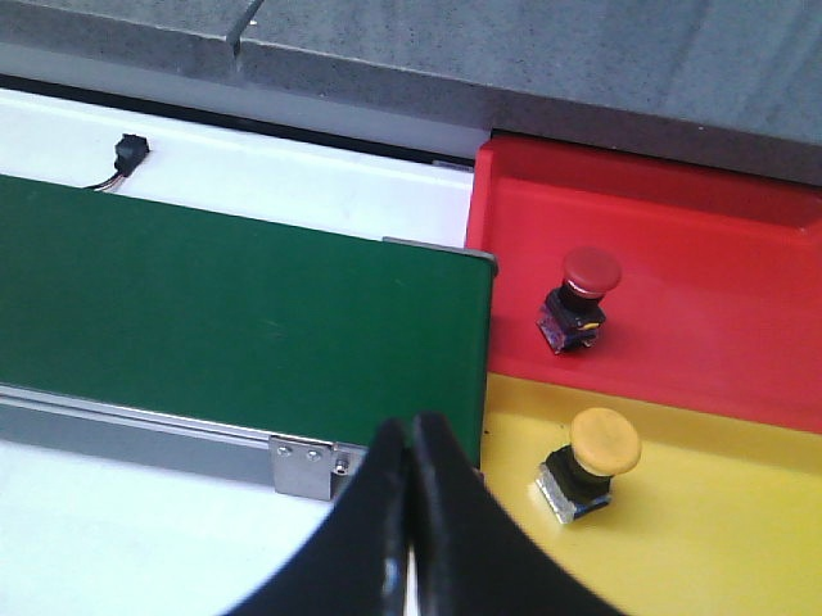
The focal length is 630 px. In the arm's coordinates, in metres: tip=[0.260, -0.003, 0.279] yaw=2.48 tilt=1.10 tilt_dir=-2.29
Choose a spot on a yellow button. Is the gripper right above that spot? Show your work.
Yellow button: at (606, 445)
Going straight down, the gripper lands: below the image
Offset right in the image ≈ 0.118 m
Offset up in the image ≈ 0.111 m
Image right, in the arm's axes = (cos(yaw), sin(yaw)) = (cos(2.48), sin(2.48)) = (-0.789, 0.614)
Image up, in the arm's axes = (-sin(yaw), cos(yaw)) = (-0.614, -0.789)
Move = offset right * image right + offset up * image up = 0.118 * (-0.789, 0.614) + 0.111 * (-0.614, -0.789) = (-0.161, -0.015) m
Target = tip + move = (0.260, -0.003) + (-0.161, -0.015) = (0.099, -0.018) m
Distance to move = sqrt((-0.161)^2 + (-0.015)^2) = 0.162 m
Lined up (within 0.02 m)? 0.162 >= 0.02, so no
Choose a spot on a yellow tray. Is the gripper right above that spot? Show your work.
Yellow tray: at (709, 529)
Going straight down, the gripper lands: below the image
Offset right in the image ≈ 0.203 m
Offset up in the image ≈ 0.099 m
Image right, in the arm's axes = (cos(yaw), sin(yaw)) = (cos(2.48), sin(2.48)) = (-0.789, 0.614)
Image up, in the arm's axes = (-sin(yaw), cos(yaw)) = (-0.614, -0.789)
Move = offset right * image right + offset up * image up = 0.203 * (-0.789, 0.614) + 0.099 * (-0.614, -0.789) = (-0.221, 0.047) m
Target = tip + move = (0.260, -0.003) + (-0.221, 0.047) = (0.039, 0.044) m
Distance to move = sqrt((-0.221)^2 + 0.047^2) = 0.226 m
Lined up (within 0.02 m)? 0.226 >= 0.02, so no
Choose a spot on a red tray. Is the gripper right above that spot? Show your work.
Red tray: at (712, 330)
Going straight down, the gripper lands: below the image
Offset right in the image ≈ 0.254 m
Offset up in the image ≈ 0.252 m
Image right, in the arm's axes = (cos(yaw), sin(yaw)) = (cos(2.48), sin(2.48)) = (-0.789, 0.614)
Image up, in the arm's axes = (-sin(yaw), cos(yaw)) = (-0.614, -0.789)
Move = offset right * image right + offset up * image up = 0.254 * (-0.789, 0.614) + 0.252 * (-0.614, -0.789) = (-0.355, -0.043) m
Target = tip + move = (0.260, -0.003) + (-0.355, -0.043) = (-0.095, -0.046) m
Distance to move = sqrt((-0.355)^2 + (-0.043)^2) = 0.358 m
Lined up (within 0.02 m)? 0.358 >= 0.02, so no
